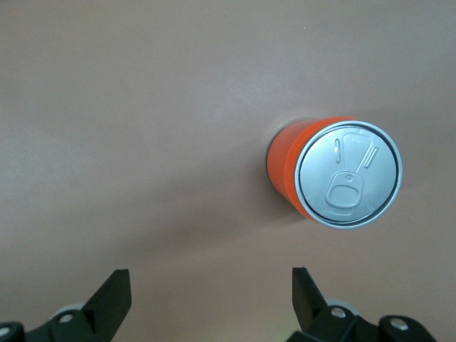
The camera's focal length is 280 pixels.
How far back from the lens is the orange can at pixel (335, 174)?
Seen from the camera, the orange can at pixel (335, 174) lies at a depth of 413 millimeters.
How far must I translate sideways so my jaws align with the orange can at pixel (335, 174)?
Lining my fingers up with the orange can at pixel (335, 174) takes a sideways move of 172 millimeters right.
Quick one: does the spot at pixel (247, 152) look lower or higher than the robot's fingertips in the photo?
The spot at pixel (247, 152) is higher in the photo.
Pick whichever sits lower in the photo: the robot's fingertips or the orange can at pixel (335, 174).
The robot's fingertips are lower in the photo.
